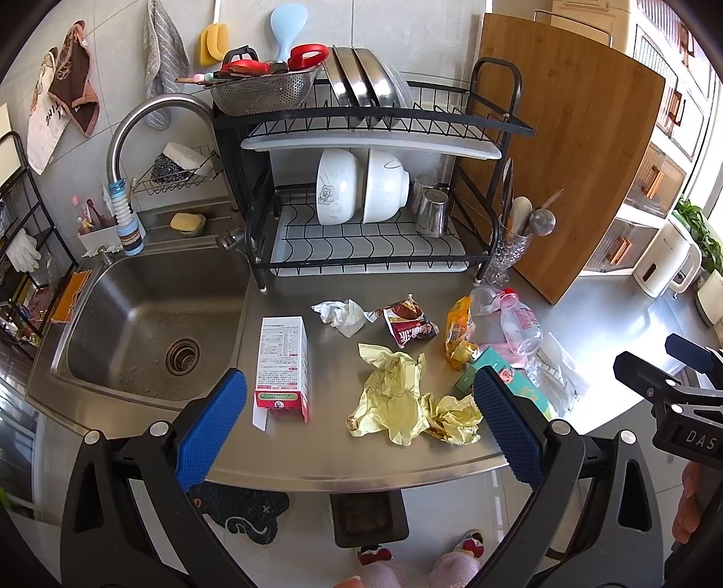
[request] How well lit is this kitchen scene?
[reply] Brightly and fairly evenly lit
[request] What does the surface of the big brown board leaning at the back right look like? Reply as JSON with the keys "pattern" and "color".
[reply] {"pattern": "wood grain", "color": "brown"}
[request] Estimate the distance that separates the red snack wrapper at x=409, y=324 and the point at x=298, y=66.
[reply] ~355 mm.
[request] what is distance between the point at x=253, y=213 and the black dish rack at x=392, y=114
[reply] ~273 mm.
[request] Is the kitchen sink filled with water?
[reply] No, the sink is empty and its drain is visible.
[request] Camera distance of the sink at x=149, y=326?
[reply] ~669 mm.
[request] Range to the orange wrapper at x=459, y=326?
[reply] ~354 mm.
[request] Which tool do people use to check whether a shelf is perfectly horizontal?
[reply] A spirit level
